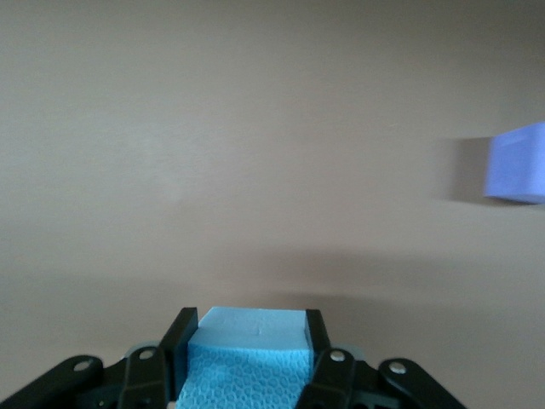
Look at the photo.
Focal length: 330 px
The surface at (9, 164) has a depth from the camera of 329 mm.
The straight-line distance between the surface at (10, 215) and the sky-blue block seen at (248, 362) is 331 mm.
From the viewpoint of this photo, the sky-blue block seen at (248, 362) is 127 mm away.
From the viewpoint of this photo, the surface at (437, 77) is 328 mm away.
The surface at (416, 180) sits 328 mm from the camera.
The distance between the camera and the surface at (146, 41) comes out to 328 mm.
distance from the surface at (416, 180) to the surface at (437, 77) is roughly 106 mm
